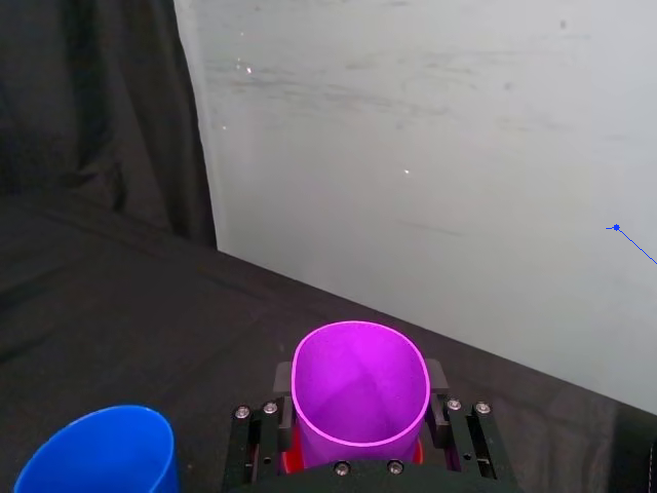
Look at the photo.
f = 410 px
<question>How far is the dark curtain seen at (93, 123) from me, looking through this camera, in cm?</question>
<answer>73.4</answer>
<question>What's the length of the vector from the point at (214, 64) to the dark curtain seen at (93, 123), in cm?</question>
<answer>24.6</answer>
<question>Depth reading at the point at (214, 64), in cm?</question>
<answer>75.9</answer>
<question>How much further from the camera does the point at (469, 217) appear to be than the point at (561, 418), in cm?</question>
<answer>32.2</answer>
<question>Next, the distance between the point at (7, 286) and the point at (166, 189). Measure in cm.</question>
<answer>42.7</answer>
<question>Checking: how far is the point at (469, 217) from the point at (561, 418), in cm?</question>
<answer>36.9</answer>
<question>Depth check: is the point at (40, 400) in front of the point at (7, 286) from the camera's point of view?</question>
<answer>Yes</answer>
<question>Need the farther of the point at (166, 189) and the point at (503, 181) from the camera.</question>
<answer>point at (166, 189)</answer>
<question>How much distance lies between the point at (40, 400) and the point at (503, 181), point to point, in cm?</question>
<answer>57.2</answer>
